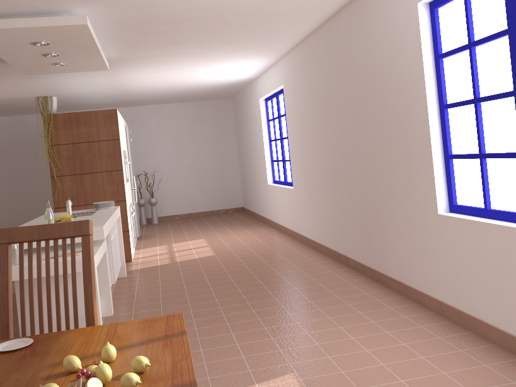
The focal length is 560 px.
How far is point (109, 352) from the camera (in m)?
1.433
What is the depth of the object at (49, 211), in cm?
444.8
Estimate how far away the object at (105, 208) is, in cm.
620.6
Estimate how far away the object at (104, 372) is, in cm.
130.0
